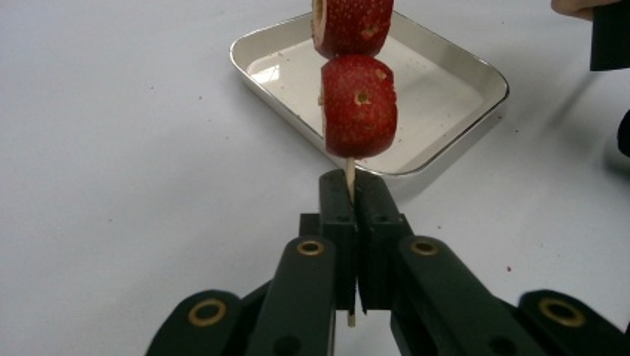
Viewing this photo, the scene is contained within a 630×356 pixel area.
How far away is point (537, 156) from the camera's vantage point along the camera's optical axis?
20.6 cm

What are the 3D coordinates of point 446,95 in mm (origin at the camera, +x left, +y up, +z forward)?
(-94, 59, 230)

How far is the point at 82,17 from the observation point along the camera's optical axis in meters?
0.25

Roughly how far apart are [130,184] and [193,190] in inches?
1.25

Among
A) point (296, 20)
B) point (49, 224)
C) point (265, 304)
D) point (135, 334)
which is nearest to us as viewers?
point (265, 304)

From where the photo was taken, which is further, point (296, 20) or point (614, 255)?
point (296, 20)

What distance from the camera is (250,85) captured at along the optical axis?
0.20 metres

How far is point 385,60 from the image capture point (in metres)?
0.25

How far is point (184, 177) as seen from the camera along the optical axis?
16.7cm

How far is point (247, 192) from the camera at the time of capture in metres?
0.17

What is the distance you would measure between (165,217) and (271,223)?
50 millimetres

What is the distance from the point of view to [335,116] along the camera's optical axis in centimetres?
8.5

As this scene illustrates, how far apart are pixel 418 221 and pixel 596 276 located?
0.294ft

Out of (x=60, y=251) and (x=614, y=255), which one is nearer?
(x=60, y=251)

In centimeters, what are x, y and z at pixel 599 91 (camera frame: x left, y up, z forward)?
(-23.0, 7.1, 26.0)

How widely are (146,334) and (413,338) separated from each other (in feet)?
0.35

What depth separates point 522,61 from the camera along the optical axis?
277mm

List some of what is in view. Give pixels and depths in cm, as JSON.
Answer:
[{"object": "thin wooden skewer", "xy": [349, 177], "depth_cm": 9.4}, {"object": "metal tray", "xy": [477, 70], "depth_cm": 23.5}]
